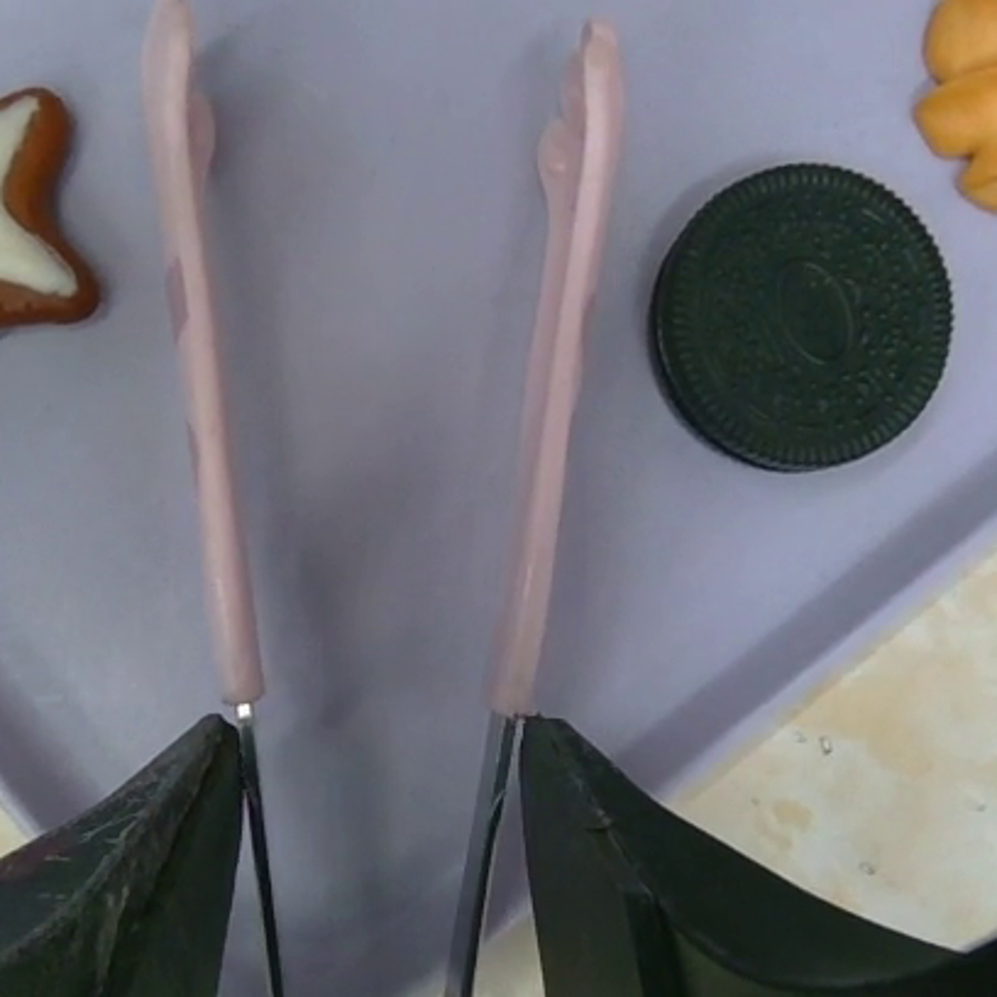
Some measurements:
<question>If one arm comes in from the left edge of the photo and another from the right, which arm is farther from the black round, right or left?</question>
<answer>left</answer>
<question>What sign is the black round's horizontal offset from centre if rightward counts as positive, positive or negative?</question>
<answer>positive</answer>
